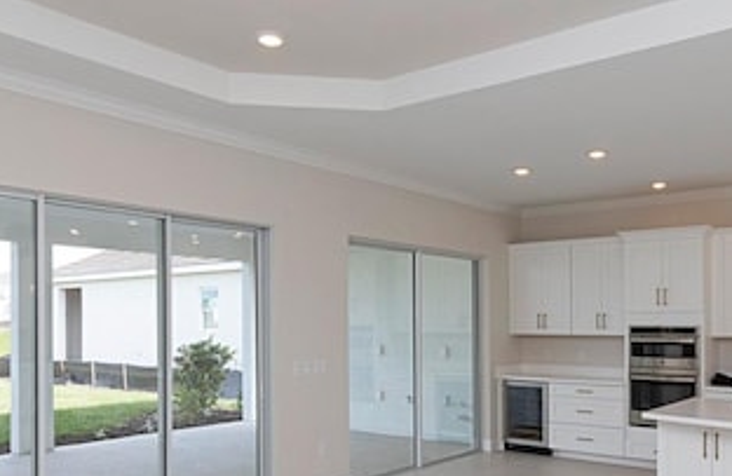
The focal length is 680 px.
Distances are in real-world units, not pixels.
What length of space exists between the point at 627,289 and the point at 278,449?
384cm

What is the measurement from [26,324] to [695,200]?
19.9ft

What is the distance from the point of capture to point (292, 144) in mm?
5464

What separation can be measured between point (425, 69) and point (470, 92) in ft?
1.17

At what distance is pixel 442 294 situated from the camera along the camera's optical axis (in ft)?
23.5

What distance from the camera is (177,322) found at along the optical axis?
192 inches

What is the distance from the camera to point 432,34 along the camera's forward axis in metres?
3.85

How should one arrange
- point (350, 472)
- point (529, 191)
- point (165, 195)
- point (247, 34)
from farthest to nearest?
point (529, 191) > point (350, 472) > point (165, 195) > point (247, 34)

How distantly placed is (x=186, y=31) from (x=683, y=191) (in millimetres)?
5109

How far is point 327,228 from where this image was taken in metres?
5.81

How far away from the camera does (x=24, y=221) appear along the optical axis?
4281 millimetres

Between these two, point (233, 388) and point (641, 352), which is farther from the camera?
point (641, 352)

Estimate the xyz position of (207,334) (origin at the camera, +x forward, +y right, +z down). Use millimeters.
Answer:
(5080, -1119, 720)

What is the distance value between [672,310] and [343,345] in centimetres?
327

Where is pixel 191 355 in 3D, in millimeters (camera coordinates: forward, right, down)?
(4966, -1212, 853)

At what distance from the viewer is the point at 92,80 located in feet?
13.9

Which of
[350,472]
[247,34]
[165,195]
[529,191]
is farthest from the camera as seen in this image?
[529,191]

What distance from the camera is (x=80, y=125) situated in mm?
4460

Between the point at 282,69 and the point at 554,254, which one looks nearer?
the point at 282,69

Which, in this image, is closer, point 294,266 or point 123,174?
point 123,174

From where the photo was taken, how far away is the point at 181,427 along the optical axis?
4803 mm

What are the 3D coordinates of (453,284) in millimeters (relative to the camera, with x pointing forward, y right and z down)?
(7347, 975, 525)

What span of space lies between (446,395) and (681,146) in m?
3.49
